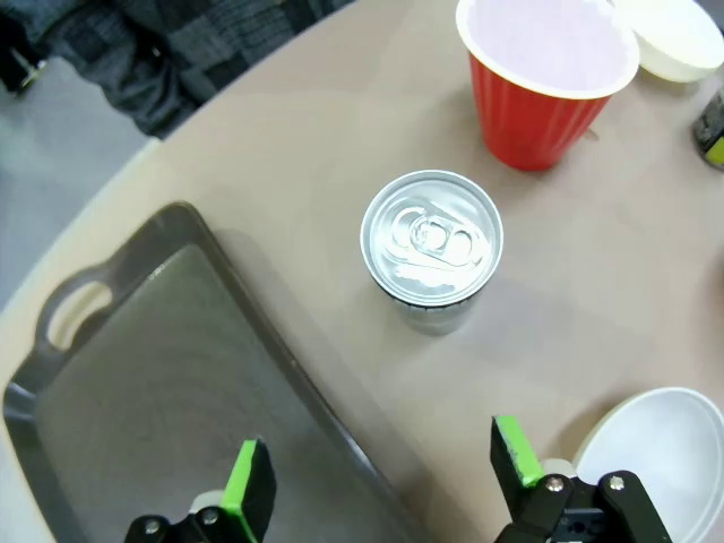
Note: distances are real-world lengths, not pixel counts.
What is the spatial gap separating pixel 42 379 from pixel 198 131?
23.5 centimetres

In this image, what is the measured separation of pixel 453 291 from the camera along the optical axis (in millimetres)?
169

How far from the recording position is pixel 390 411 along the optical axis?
237 mm

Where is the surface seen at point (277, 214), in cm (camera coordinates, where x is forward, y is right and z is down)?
(27.3, -5.1, -4.5)

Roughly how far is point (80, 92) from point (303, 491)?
6.453 ft

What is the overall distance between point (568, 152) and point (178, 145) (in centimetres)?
30.2

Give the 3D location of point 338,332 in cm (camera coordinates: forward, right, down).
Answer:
(25.2, -0.9, 3.2)

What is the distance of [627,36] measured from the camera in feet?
0.530

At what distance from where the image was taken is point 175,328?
240 millimetres

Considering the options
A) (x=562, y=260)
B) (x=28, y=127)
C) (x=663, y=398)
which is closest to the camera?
(x=663, y=398)

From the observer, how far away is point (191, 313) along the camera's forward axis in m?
0.241

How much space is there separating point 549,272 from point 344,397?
154mm

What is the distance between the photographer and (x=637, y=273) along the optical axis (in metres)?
0.242

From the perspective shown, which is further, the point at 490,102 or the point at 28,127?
the point at 28,127

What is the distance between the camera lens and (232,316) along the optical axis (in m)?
0.241

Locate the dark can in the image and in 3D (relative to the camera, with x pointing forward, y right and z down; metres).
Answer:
(430, 250), at (0.173, 0.033, -0.013)

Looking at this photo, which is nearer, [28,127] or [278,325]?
[278,325]

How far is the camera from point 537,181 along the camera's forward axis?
26.4 centimetres
